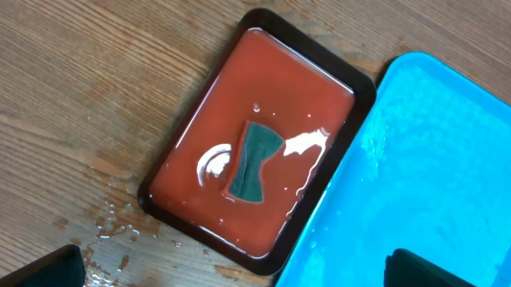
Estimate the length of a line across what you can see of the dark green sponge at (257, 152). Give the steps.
True span: about 9.4 cm
Endpoints: (241, 199), (266, 127)
Span in the image = sqrt((266 - 241)^2 + (199 - 127)^2) = 76 px
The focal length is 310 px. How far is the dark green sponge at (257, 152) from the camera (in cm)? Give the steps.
Distance from the camera = focal length * true span / span in the image = 310 * 9.4 / 76 = 38.3 cm
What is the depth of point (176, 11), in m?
0.381
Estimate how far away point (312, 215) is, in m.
0.387
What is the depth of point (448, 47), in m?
0.429
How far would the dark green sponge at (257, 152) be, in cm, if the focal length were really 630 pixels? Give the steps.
Distance from the camera = focal length * true span / span in the image = 630 * 9.4 / 76 = 77.9 cm
